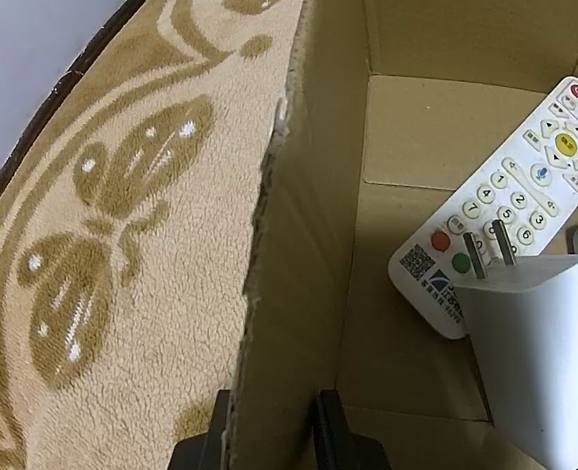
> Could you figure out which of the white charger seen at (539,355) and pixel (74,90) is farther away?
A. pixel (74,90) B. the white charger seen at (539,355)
A
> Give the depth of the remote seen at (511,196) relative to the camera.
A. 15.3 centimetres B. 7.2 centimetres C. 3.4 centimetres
A
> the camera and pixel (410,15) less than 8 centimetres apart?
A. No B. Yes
A
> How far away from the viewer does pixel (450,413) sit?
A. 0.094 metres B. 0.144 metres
B
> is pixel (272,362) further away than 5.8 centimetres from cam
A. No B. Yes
B
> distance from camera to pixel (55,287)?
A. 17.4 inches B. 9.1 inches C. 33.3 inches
B
